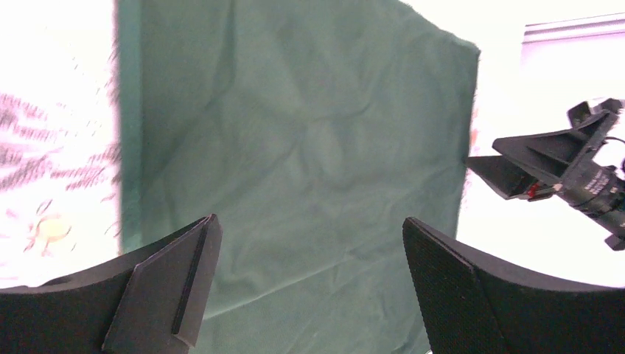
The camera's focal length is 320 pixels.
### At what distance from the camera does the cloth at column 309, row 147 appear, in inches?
9.0

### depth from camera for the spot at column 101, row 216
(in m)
0.137

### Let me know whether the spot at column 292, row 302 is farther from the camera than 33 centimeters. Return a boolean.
False

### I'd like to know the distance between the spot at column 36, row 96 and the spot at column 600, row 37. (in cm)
83.5

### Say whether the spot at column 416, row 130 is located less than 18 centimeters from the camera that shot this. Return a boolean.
False

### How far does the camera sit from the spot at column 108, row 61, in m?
0.130

